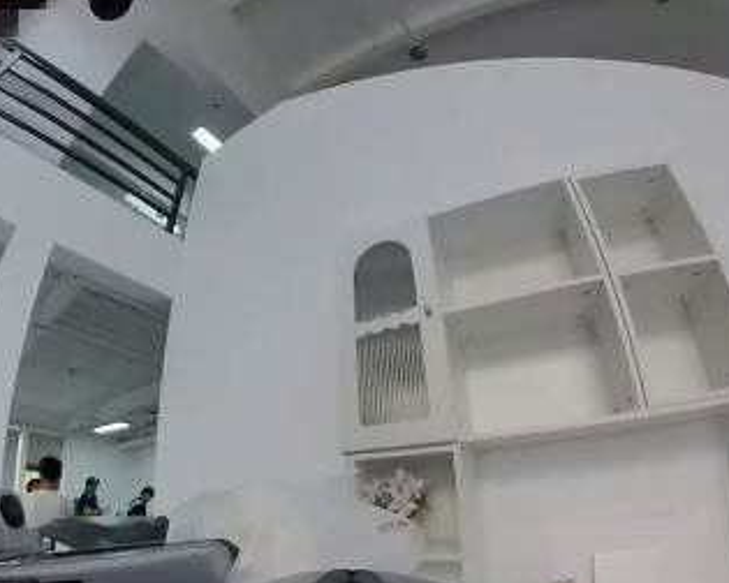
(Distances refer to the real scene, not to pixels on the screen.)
Compute the norm of the vector from point (568, 373) to point (130, 378). Round it. Spell it out.
Answer: Fourteen feet
Point (116, 456) — depth? Round it. Spell it out.
Answer: Seventeen feet
Does point (105, 230) appear closer to the camera than point (130, 378) in this picture?
Answer: Yes
How long would a straight line from point (644, 251) to point (105, 230) be? Round it. Spell it out.
Answer: Eight feet
distance camera point (369, 396)
Round it. Spell it out.
Answer: Three feet
Tell me which of point (237, 313) and point (568, 373) sits nearer to the lens.
Answer: Point (568, 373)
